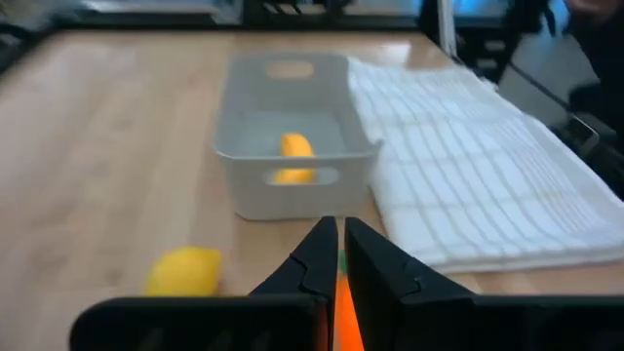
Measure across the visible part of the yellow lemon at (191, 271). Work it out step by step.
Physical size ≈ 4.4 cm
Opposite edges: (151, 271), (220, 271)
Apparent size = 220 - 151 = 69 px
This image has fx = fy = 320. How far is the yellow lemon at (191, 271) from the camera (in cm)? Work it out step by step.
Depth = focal length * physical size / apparent size = 320 * 4.4 / 69 = 20.4 cm
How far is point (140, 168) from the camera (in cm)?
32.9
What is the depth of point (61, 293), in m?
0.228
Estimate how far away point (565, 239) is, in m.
0.270
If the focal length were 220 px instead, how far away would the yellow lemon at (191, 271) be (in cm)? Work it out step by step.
Depth = focal length * physical size / apparent size = 220 * 4.4 / 69 = 14.0 cm
